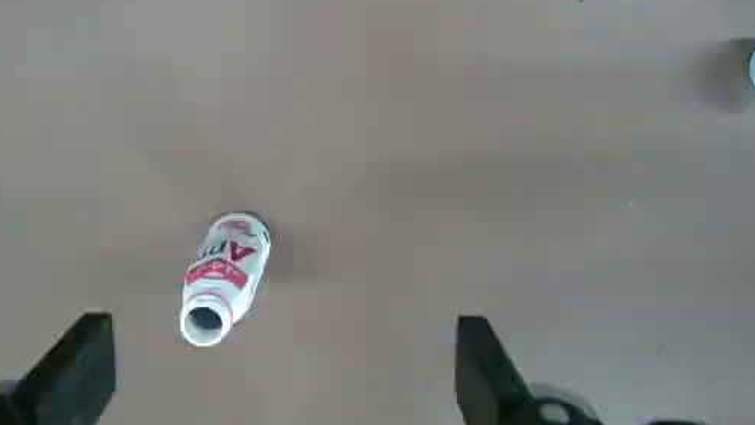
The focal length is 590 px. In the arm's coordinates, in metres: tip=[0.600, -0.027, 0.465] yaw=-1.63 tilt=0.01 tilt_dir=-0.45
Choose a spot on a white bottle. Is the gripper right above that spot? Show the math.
White bottle: pixel (221, 283)
Where the gripper would land: (318, 129)
Offset right in the picture ≈ -0.077 m
Offset up in the picture ≈ -0.107 m
Picture right, in the arm's axes = (cos(yaw), sin(yaw)) = (cos(-1.63), sin(-1.63)) = (-0.059, -0.998)
Picture up, in the arm's axes = (-sin(yaw), cos(yaw)) = (0.998, -0.059)
Move = offset right · picture right + offset up · picture up = -0.077 · (-0.059, -0.998) + (-0.107) · (0.998, -0.059) = (-0.102, 0.083) m
Target = tip + move = (0.600, -0.027) + (-0.102, 0.083) = (0.498, 0.056) m
Length of the move = √((-0.102)² + 0.083²) = 0.132 m
Lined up (within 0.02 m)? 0.132 ≥ 0.02, so no
